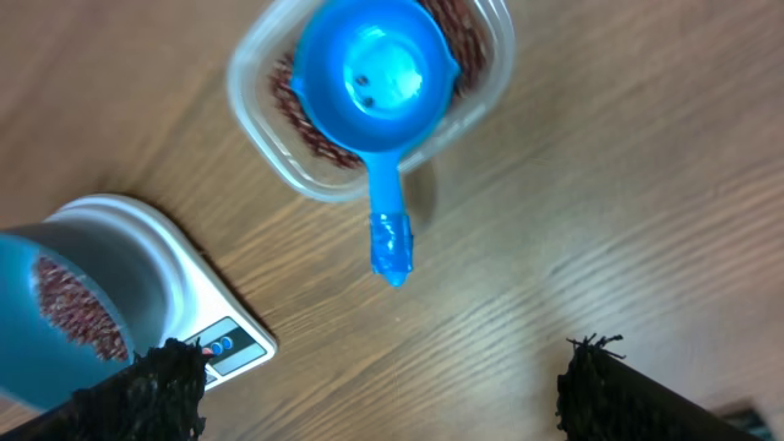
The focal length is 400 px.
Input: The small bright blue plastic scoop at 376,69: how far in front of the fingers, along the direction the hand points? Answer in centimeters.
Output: About 20.4 centimeters, forward only.
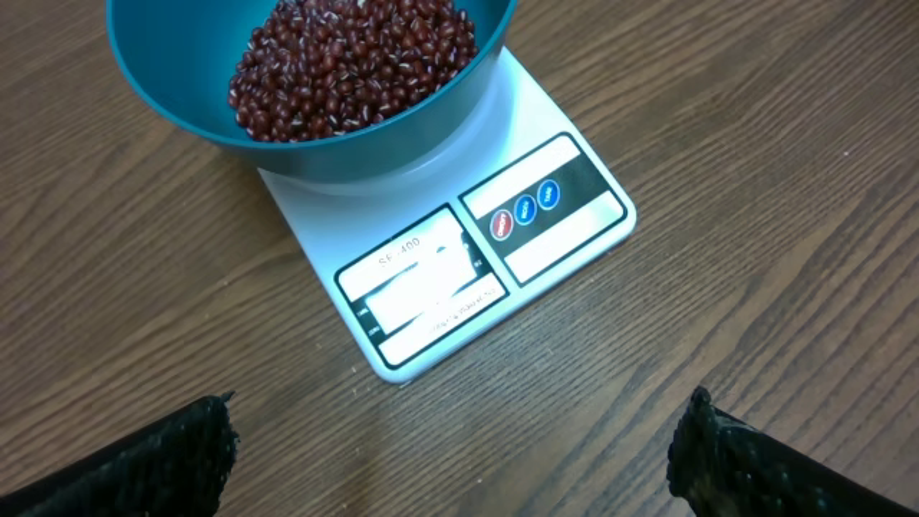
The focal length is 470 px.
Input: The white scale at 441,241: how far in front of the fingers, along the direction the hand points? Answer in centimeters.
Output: About 14.1 centimeters, forward only.
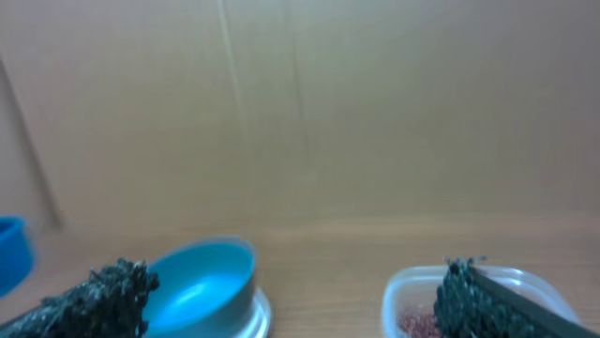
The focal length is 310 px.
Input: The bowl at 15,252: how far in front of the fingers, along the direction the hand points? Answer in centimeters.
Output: About 11.8 centimeters, forward only.
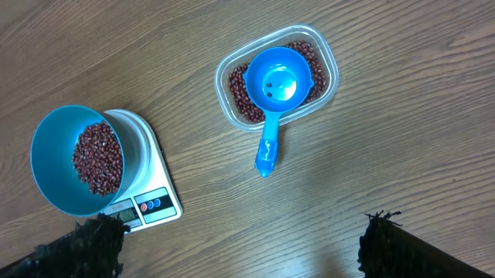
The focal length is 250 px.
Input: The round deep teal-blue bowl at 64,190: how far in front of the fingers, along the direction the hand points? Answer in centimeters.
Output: About 26.1 centimeters, forward only.
